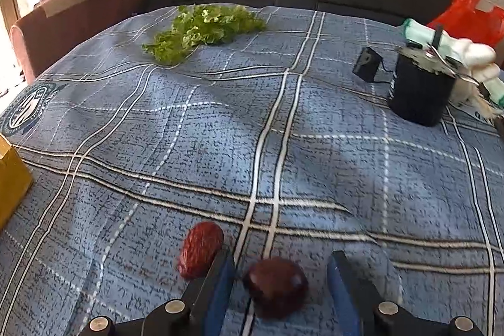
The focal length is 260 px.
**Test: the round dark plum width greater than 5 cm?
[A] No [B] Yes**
A

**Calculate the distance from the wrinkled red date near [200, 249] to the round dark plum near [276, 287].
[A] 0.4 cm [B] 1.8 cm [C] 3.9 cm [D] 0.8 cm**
C

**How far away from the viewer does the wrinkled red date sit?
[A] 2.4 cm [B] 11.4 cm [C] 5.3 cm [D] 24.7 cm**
B

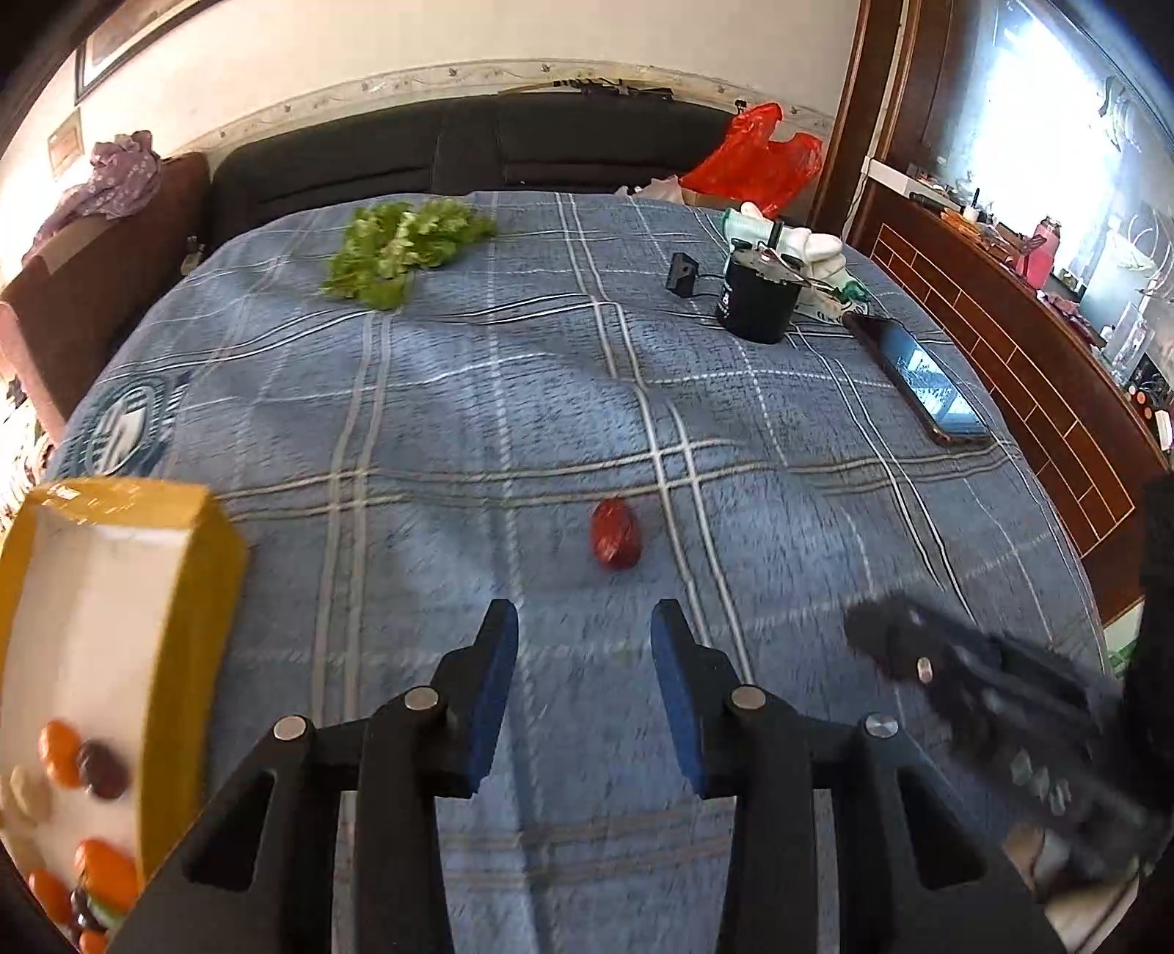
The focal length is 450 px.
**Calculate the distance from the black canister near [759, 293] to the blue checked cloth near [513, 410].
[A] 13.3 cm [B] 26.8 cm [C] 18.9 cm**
C

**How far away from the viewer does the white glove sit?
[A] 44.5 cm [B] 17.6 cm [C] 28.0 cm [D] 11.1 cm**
C

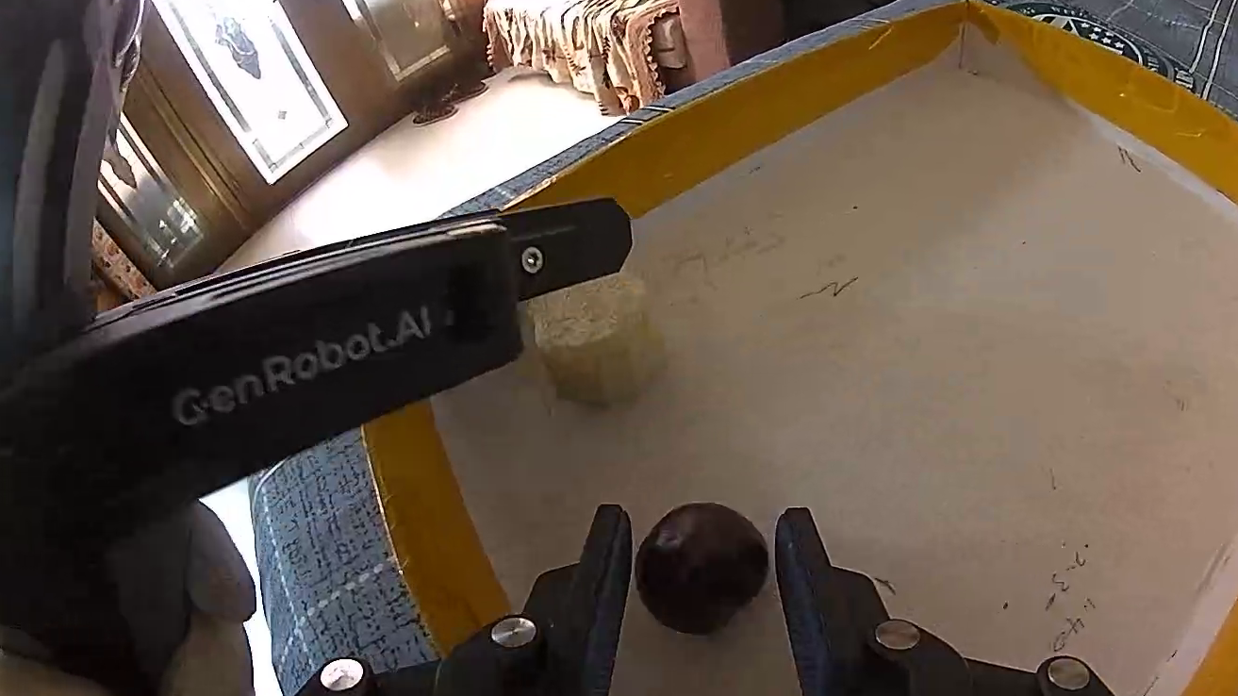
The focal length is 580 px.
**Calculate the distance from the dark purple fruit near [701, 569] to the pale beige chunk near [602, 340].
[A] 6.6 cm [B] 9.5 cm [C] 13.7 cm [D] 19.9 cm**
A

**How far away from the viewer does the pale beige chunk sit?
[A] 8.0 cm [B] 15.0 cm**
B

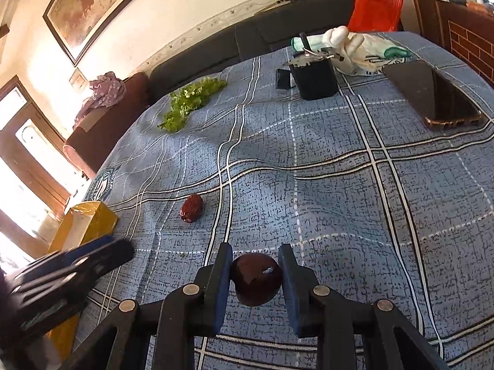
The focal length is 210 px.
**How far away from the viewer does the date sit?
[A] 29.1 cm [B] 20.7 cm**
B

